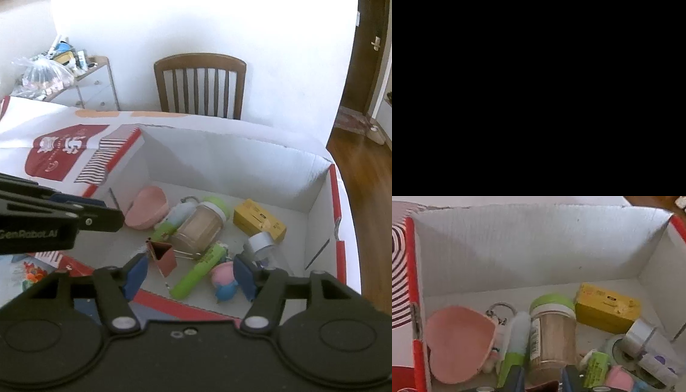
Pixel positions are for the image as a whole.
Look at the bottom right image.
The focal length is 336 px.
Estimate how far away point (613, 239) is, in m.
0.361
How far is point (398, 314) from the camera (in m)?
0.318
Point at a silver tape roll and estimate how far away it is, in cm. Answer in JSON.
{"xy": [639, 337], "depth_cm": 30.1}
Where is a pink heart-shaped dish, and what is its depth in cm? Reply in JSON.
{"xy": [457, 344], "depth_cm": 28.8}
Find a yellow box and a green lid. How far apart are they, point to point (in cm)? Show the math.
Yellow box: at (607, 308), depth ≈ 34.4 cm
Green lid: at (553, 300), depth ≈ 31.6 cm
Gap in the image plane ≈ 5.8 cm
Depth gap = 34.4 - 31.6 = 2.8 cm
Distance = √(gap in the image plane² + depth gap²) = √(5.8² + 2.8²) = 6.4 cm
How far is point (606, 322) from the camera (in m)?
0.351
